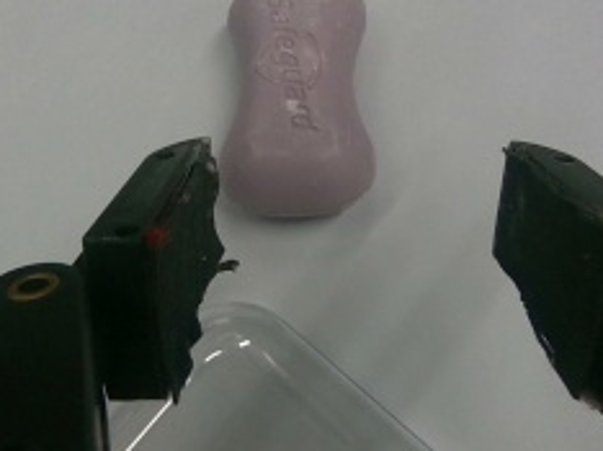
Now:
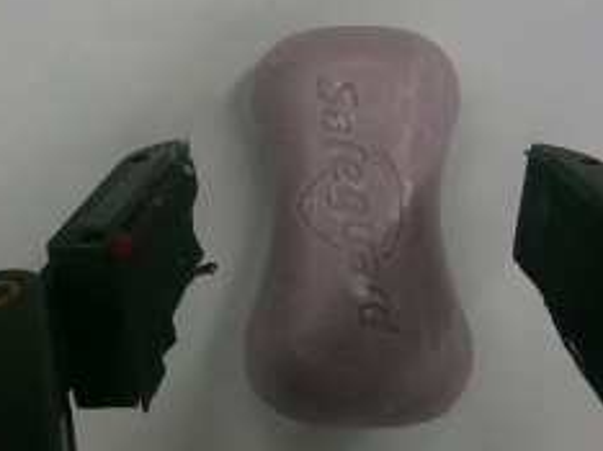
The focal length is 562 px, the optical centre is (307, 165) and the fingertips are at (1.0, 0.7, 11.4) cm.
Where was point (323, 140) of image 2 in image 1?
[270, 28]
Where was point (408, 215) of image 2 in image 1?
[324, 65]
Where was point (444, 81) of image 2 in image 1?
out of view
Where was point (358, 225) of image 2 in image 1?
[291, 71]
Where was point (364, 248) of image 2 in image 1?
[295, 84]
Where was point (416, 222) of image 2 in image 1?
[330, 71]
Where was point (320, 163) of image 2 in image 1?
[268, 40]
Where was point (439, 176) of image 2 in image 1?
[354, 56]
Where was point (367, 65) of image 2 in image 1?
out of view
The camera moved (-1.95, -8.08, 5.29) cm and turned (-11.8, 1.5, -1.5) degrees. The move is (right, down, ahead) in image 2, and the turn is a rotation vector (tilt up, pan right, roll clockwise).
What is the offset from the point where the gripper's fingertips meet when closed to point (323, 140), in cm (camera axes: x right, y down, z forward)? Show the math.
In image 1: (270, 28)
Lens distortion: small
Corrected for the turn = (270, 28) rotated by (11.8, -1.5, 1.5) degrees = (257, -105)
Shift in y = -105 − 140 = -245 px
Pixels from centre = -105 − 165 = -270 px
Depth = (focal length × move down − pixels from centre × move ahead) / shift = (562 × (-8.08) − (-270) × 5.29) / (-245) = (-4540.96 − (-1428.3)) / (-245) = -3112.66 / (-245) = 12.7 cm
Right of the camera = (x − centre x) × depth / focal length = (323 − 307) × 12.7 / 562 = 0.4 cm
Down from the camera = (y − centre y) × depth / focal length = (140 − 165) × 12.7 / 562 = -0.6 cm
Offset = (right, down, depth) − fingertips = (0.4, -0.6, 12.7) − (1.0, 0.7, 11.4) = (-0.6, -1.3, 1.3) cm
Between the fingers? no
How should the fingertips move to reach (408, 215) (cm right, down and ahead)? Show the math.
In image 1: (324, 65)
Lens distortion: small
Corrected for the turn = (324, 65) rotated by (11.8, -1.5, 1.5) degrees = (314, -60)
Shift in y = -60 − 215 = -275 px
Pixels from centre = -60 − 165 = -225 px
Depth = (focal length × move down − pixels from centre × move ahead) / shift = (562 × (-8.08) − (-225) × 5.29) / (-275) = (-4540.96 − (-1190.25)) / (-275) = -3350.71 / (-275) = 12.2 cm
Right of the camera = (x − centre x) × depth / focal length = (408 − 307) × 12.2 / 562 = 2.2 cm
Down from the camera = (y − centre y) × depth / focal length = (215 − 165) × 12.2 / 562 = 1.1 cm
Offset = (right, down, depth) − fingertips = (2.2, 1.1, 12.2) − (1.0, 0.7, 11.4) = (1.2, 0.4, 0.8) cm
Between the fingers? maybe
